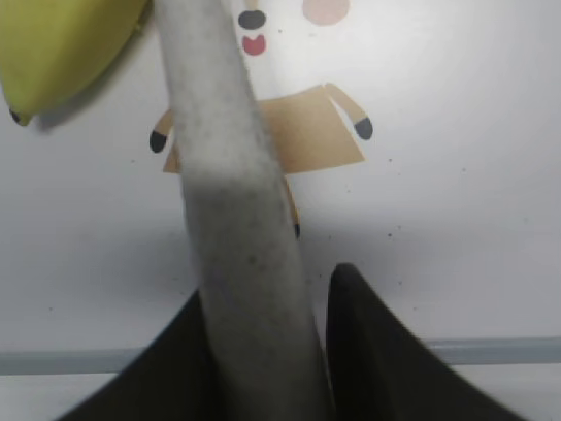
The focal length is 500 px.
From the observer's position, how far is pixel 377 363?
0.080 m

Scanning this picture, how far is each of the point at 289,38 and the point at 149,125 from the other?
50 mm

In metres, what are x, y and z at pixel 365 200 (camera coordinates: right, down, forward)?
(0.026, -0.003, 0.155)

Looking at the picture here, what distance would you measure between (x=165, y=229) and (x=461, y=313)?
3.83 inches

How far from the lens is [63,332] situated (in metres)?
0.174

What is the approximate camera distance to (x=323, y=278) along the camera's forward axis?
6.34 inches

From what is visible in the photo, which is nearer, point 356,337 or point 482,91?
point 356,337

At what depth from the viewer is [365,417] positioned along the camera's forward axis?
0.273 ft

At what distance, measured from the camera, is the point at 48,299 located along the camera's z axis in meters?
0.172

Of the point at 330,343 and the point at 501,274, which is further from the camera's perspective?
the point at 501,274

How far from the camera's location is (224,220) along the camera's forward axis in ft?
0.265

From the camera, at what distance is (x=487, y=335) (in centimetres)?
15.9

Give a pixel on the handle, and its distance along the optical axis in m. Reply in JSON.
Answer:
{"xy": [223, 152], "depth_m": 0.081}

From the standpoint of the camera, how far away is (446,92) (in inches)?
5.79

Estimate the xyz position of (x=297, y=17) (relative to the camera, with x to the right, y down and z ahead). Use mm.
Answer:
(5, -56, 147)

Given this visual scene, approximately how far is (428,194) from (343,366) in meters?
0.070

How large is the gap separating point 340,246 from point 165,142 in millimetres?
63

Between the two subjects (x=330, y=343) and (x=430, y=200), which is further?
(x=430, y=200)
